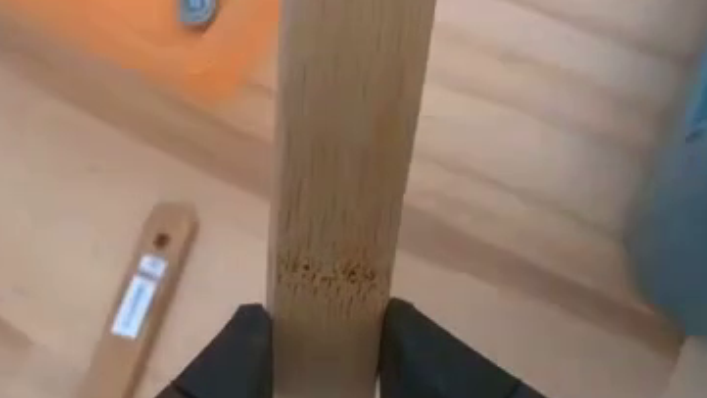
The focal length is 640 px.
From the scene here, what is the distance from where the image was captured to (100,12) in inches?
13.14

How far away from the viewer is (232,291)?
0.290 meters

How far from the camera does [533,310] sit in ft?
0.936

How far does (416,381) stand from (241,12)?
0.796 ft

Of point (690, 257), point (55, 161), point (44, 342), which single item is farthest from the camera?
point (55, 161)

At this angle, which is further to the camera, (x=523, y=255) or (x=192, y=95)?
(x=192, y=95)

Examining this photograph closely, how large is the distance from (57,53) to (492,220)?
24.0cm

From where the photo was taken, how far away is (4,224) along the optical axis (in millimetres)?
302

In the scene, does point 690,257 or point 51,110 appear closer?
point 690,257

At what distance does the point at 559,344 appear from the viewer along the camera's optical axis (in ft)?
0.922

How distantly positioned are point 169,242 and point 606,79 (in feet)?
0.717

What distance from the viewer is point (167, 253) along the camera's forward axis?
0.291m

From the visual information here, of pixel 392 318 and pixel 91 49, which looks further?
pixel 91 49

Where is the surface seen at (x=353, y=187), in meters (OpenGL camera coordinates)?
(0.000, 0.002, -0.096)

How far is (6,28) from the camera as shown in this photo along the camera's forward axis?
0.333m

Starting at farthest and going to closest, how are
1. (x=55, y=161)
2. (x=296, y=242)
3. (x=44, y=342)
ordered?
(x=55, y=161)
(x=44, y=342)
(x=296, y=242)

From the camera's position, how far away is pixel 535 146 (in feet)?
1.005

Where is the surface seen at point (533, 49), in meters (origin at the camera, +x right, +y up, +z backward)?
(0.085, 0.071, -0.320)

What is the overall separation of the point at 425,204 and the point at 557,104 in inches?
3.07

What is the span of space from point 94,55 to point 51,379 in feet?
0.549

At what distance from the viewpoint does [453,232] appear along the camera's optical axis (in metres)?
0.296

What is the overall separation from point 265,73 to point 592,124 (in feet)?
0.514

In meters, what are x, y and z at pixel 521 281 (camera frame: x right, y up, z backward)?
(0.073, -0.036, -0.289)
